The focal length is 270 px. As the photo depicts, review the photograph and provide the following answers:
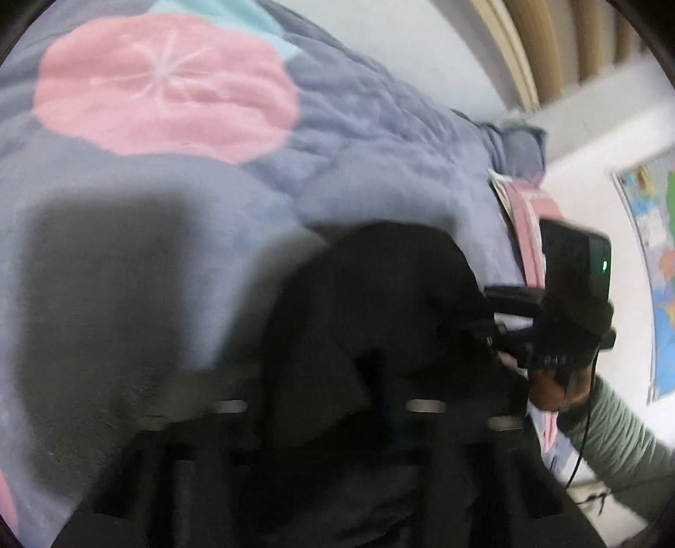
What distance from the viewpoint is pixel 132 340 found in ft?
0.25

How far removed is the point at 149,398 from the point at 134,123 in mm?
134

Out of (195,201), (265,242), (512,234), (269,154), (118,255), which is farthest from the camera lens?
(512,234)

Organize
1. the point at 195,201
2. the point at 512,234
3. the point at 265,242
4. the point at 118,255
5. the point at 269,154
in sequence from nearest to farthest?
the point at 118,255 < the point at 195,201 < the point at 265,242 < the point at 269,154 < the point at 512,234

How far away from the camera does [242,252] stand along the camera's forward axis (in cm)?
12.2

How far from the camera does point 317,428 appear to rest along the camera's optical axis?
0.07 meters

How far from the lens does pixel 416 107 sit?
13.21 inches

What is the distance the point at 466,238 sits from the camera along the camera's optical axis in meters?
0.33

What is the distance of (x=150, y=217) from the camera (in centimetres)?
9.1

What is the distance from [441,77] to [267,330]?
55.3cm

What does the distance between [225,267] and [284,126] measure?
0.12 m

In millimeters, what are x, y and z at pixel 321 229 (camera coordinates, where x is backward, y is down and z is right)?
(-166, -28, -10)

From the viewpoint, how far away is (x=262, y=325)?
11.7cm

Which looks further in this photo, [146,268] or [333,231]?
[333,231]

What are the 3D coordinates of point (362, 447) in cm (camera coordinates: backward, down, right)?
(-6.8, 5.2, 0.8)

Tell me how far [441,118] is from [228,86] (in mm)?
375

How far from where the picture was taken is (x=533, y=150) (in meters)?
0.52

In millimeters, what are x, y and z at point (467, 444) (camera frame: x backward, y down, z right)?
(-56, 47, 37)

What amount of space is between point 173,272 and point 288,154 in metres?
0.12

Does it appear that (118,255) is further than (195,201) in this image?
No

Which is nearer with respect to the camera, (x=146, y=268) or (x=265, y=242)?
(x=146, y=268)

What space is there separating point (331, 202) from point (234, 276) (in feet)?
0.30

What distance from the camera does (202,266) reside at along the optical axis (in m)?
0.10
